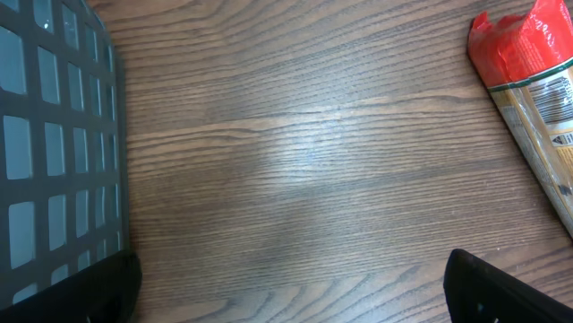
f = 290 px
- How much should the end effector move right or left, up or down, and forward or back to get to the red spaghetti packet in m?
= right by 0.188, up by 0.054 and forward by 0.179
